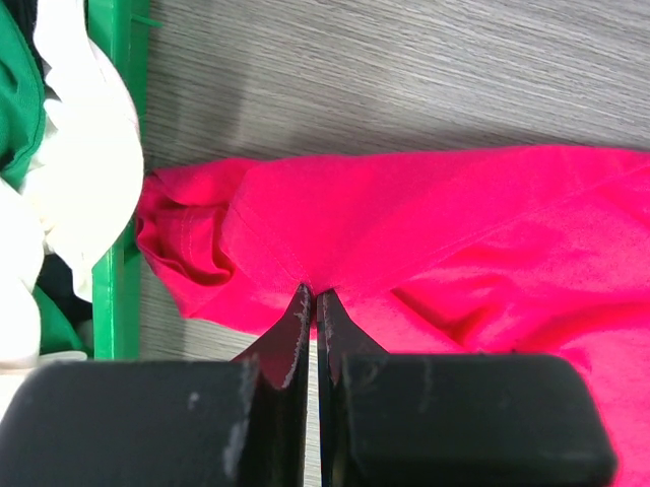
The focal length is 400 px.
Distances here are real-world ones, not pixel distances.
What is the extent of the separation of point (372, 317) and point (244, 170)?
118 mm

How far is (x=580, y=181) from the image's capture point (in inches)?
8.61

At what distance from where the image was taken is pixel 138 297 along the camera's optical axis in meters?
0.257

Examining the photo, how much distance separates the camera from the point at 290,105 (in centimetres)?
22.2

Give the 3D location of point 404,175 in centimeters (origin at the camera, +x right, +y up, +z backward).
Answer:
(4.2, 3.8, -21.3)

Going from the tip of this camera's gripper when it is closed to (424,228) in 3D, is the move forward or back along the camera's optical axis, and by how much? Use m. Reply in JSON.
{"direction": "forward", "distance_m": 0.065}

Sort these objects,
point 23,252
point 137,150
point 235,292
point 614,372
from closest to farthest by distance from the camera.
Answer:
point 137,150 < point 23,252 < point 235,292 < point 614,372

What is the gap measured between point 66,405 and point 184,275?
0.202 m

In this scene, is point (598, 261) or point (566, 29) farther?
point (598, 261)

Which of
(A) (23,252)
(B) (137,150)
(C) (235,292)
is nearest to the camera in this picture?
(B) (137,150)

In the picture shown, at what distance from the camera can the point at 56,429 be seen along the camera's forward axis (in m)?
0.030

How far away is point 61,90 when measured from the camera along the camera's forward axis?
0.518ft

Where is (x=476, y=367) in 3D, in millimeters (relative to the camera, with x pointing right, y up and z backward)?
(13, -10, -34)

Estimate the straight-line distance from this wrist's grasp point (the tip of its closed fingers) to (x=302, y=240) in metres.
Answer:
0.050

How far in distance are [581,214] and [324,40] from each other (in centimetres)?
17.7

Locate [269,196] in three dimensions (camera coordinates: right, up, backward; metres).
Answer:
(-0.029, 0.025, -0.203)

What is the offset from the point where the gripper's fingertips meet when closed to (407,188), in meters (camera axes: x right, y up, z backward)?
(0.047, 0.049, -0.062)

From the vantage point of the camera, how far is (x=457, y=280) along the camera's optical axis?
24.7 cm

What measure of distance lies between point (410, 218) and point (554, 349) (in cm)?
13.5

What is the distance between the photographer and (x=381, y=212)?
0.681 feet

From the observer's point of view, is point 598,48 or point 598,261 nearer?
point 598,48

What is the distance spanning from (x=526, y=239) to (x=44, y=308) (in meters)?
0.275

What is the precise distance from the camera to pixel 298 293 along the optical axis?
0.137 m

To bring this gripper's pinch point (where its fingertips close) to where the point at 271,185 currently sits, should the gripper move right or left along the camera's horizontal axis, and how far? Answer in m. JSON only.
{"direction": "left", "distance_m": 0.025}

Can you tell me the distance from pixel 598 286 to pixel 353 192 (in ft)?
0.556

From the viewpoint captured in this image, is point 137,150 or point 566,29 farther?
point 566,29

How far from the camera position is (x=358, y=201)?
207 millimetres
